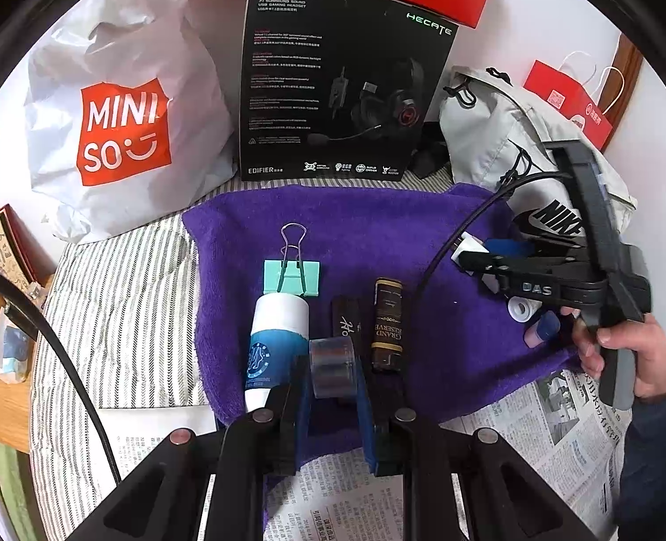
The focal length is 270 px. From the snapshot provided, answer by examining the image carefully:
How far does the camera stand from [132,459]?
4.20 inches

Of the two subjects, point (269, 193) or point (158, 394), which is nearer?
point (158, 394)

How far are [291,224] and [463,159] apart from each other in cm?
25.4

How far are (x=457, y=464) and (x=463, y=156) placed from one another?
365 millimetres

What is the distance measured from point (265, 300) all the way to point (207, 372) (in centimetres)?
5.7

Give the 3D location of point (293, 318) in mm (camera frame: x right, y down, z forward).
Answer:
(-23, 28, 158)

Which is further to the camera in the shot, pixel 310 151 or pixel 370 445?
pixel 310 151

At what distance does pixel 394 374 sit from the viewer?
176mm

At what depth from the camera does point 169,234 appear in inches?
9.16

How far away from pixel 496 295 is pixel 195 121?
325 millimetres

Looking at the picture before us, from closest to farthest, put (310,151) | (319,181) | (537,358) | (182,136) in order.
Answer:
(182,136), (537,358), (310,151), (319,181)

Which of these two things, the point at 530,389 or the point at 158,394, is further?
the point at 530,389

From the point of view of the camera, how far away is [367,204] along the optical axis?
10.20 inches

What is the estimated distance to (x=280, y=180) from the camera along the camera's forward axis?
307mm

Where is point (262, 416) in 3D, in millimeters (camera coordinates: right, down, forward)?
(-22, 44, 73)

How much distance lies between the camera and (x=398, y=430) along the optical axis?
0.07 metres

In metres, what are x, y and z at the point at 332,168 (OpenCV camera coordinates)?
(0.000, -0.124, 0.314)

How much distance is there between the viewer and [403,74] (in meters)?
0.23

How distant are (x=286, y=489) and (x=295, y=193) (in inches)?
9.05

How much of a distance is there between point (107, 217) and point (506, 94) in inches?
17.37

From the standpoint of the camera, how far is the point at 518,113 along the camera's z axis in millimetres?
220

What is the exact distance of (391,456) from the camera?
6.2 cm

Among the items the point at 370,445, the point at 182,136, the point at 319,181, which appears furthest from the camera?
the point at 319,181
